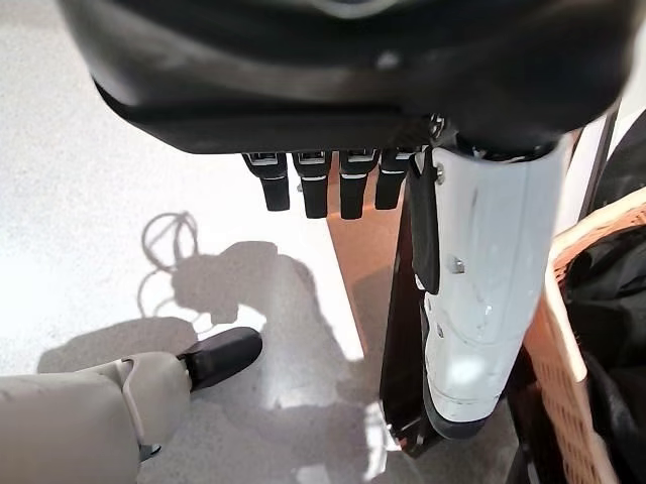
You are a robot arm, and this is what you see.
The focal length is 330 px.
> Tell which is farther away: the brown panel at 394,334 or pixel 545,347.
brown panel at 394,334
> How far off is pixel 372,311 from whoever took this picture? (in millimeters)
562
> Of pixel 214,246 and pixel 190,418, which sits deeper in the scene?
pixel 214,246
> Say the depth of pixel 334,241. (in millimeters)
581
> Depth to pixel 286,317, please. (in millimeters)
514
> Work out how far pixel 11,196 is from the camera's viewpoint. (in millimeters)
451
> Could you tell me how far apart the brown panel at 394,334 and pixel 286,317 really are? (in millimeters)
180
